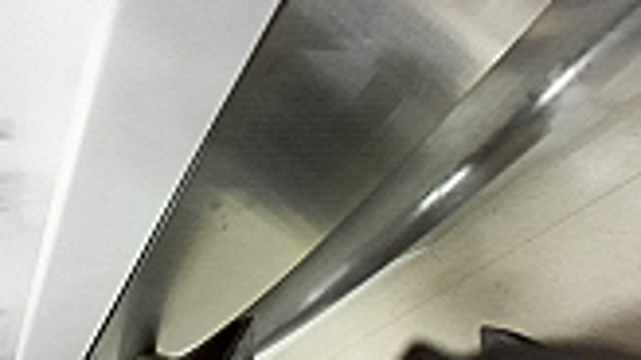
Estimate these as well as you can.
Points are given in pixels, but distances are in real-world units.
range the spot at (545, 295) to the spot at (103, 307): 808 millimeters
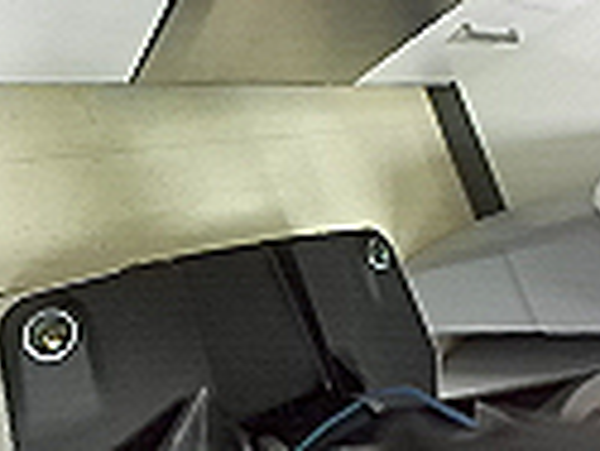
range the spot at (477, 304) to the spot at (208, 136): 753 millimeters
